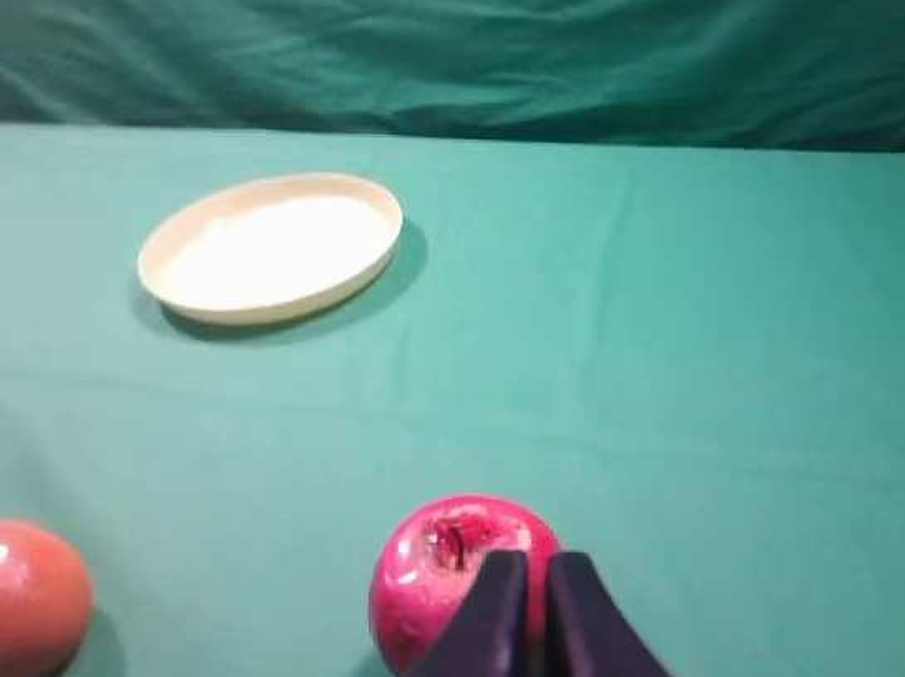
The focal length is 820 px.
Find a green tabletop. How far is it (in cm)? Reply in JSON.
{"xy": [748, 412], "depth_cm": 44.5}
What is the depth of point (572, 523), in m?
0.40
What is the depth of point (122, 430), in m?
0.48
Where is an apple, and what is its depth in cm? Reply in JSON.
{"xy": [445, 579], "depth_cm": 29.7}
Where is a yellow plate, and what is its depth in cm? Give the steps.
Position in the image: (269, 244)
Edges: (138, 272), (402, 228)
Size in the image = sqrt((402 - 138)^2 + (272 - 228)^2) = 268 px
Actual size ≈ 18.3 cm
Distance = focal length * actual size / size in the image = 820 * 18.3 / 268 = 56.0 cm
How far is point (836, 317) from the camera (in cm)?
50.1
